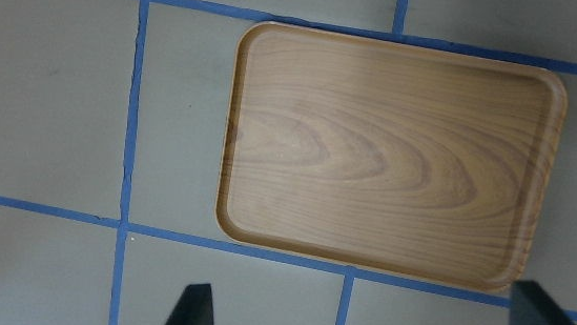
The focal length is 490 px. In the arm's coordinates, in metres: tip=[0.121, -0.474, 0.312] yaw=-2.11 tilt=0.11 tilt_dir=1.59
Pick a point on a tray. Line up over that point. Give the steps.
Tray: pixel (378, 155)
Going straight down, the gripper lands at: (364, 125)
Error right in the picture: about 0.014 m
Error up in the picture: about -0.029 m
Picture right, in the arm's axes = (cos(yaw), sin(yaw)) = (cos(-2.11), sin(-2.11)) = (-0.513, -0.858)
Picture up, in the arm's axes = (-sin(yaw), cos(yaw)) = (0.858, -0.513)
Move = error right * picture right + error up * picture up = 0.014 * (-0.513, -0.858) + (-0.029) * (0.858, -0.513) = (-0.032, 0.003) m
New position = tip + move = (0.121, -0.474) + (-0.032, 0.003) = (0.089, -0.471) m
Length of the move = sqrt((-0.032)^2 + 0.003^2) = 0.032 m
Already lined up (within 0.02 m)? 0.032 >= 0.02, so no
